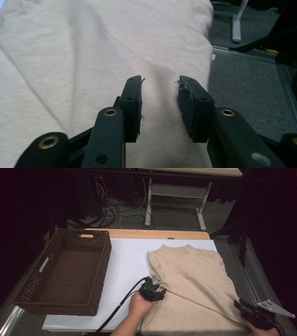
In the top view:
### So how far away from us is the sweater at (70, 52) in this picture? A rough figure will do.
8 in.

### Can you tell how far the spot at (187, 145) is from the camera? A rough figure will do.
5 in.

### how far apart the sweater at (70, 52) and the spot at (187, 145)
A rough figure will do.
7 in.

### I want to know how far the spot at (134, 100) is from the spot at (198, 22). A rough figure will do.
8 in.

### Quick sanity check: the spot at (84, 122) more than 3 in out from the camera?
Yes.

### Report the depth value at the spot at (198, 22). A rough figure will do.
9 in.

